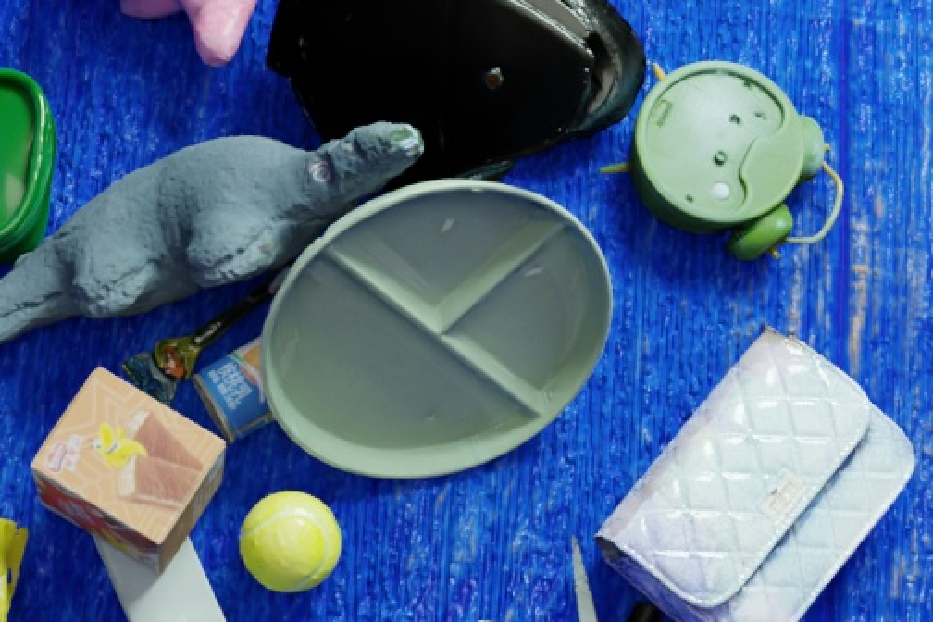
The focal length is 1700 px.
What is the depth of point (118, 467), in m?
1.03
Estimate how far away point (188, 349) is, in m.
1.14
